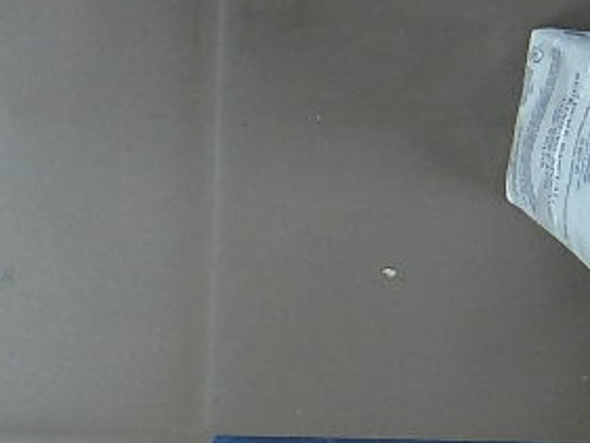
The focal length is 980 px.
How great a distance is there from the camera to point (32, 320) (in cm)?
41.0

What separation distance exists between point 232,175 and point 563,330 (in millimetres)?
159

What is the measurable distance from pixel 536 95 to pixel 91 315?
7.88 inches

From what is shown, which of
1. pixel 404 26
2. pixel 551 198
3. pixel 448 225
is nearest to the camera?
pixel 551 198

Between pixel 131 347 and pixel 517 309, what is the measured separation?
16.6 cm

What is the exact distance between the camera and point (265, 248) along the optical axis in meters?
0.413

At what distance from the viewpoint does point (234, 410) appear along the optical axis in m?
0.433

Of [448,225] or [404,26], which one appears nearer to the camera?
[404,26]

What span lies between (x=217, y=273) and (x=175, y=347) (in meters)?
0.038

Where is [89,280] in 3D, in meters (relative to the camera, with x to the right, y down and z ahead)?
(-0.087, 0.025, 0.408)

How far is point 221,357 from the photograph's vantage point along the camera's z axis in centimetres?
42.5

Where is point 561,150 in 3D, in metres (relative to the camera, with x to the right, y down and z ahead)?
(0.091, -0.025, 0.351)

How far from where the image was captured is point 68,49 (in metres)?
0.379

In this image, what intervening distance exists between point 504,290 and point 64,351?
19.0 centimetres

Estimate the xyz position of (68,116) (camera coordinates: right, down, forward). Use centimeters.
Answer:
(-9.1, -4.3, 38.7)

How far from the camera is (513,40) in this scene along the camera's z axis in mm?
400

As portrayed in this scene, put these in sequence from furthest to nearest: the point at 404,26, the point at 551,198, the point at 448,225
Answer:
the point at 448,225
the point at 404,26
the point at 551,198

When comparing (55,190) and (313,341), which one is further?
(313,341)

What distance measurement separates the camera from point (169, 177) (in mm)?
399

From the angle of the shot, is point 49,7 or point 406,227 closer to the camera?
point 49,7

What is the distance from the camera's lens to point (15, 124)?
1.264 feet

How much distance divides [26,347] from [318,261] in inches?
5.16

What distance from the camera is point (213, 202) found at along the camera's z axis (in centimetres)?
40.4
